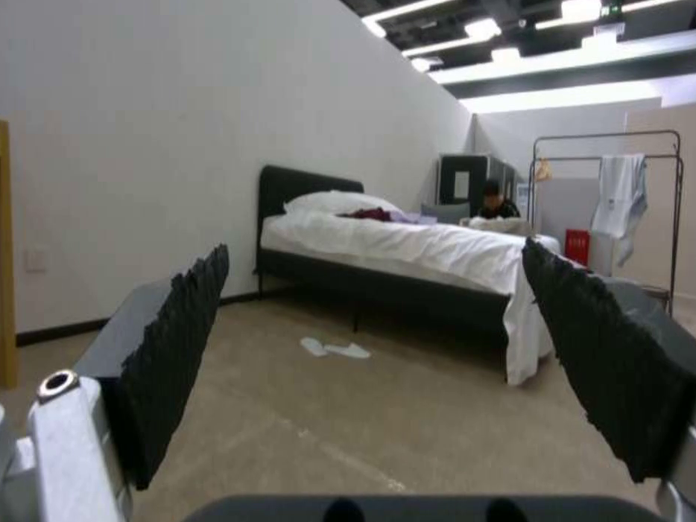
Distance of point (239, 452) from the lens, in m? Looks like 1.18 meters.
What's the z-distance of point (634, 228) from the camera, in m? The camera is 3.49 meters from point (634, 228).
Need depth of point (341, 328) from the camera. (in m) I'd say 2.41 meters.
State how much farther from the camera point (650, 21) is than point (142, 259). (in m) Around 4.16 meters, I think.
the camera and point (388, 379) less than 1 meter apart? Write 1 for yes and 0 for no. 0
